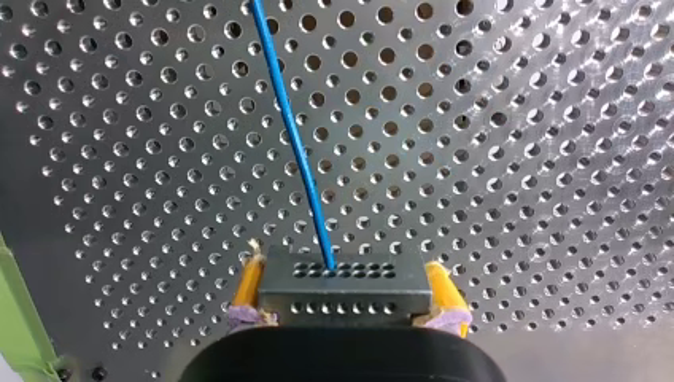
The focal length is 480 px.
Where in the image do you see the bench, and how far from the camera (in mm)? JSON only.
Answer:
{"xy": [515, 159], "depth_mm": 280}

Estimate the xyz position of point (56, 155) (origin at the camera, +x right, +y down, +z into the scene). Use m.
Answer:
(-0.172, -0.030, 0.292)

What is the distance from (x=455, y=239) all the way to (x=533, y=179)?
60mm

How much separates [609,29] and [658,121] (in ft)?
0.210

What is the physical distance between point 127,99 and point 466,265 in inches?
9.08

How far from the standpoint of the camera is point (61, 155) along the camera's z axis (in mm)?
292

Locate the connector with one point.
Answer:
[345,287]

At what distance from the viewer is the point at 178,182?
0.294 metres

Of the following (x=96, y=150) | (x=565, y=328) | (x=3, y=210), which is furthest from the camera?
(x=565, y=328)

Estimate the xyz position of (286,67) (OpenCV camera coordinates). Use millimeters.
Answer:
(-28, -75, 261)

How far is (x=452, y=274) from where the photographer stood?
12.49 inches

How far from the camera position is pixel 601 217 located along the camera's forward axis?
0.966 ft

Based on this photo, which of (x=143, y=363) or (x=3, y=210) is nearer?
(x=3, y=210)

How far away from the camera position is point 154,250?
1.043 feet

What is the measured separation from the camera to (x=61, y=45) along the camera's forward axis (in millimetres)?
261

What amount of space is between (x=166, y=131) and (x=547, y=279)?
258 mm

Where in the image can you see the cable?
(298, 150)

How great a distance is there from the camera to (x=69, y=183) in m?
0.302

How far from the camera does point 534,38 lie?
254 mm

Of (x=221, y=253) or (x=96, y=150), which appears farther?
(x=221, y=253)
